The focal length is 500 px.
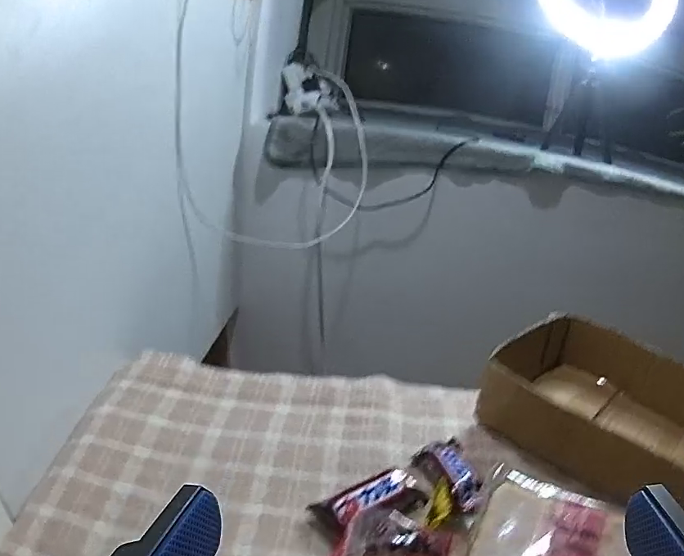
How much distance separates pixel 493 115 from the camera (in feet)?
4.748

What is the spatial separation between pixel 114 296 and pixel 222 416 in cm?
15.9

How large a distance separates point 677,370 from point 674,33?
1.416 m

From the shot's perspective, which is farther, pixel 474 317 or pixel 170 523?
pixel 474 317

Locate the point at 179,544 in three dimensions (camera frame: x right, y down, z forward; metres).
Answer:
(-0.034, 0.050, 0.085)

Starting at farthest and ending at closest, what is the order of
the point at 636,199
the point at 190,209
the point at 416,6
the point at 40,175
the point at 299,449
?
1. the point at 416,6
2. the point at 636,199
3. the point at 190,209
4. the point at 299,449
5. the point at 40,175

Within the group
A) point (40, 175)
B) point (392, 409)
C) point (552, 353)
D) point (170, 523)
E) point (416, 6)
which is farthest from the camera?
point (416, 6)

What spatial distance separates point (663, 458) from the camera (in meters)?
0.267

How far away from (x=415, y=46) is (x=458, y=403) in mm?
1272

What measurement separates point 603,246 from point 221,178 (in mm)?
618

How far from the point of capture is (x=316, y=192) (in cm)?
79.5

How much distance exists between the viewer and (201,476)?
12.88 inches

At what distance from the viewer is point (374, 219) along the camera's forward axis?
801 millimetres

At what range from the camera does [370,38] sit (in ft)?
4.612

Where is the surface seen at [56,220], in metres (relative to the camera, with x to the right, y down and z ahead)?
(-0.215, -0.049, 0.333)

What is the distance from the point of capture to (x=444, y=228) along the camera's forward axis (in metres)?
0.792

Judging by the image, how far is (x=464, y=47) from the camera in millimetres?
1381

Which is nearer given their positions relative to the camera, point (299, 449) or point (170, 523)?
point (170, 523)

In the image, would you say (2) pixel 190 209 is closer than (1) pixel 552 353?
No

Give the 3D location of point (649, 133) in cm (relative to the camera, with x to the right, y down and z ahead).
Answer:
(95.3, -49.8, 135.1)

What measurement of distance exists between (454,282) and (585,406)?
41.9 centimetres

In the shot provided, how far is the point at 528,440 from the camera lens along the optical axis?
0.362 m

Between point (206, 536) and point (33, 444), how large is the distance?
11.68 inches
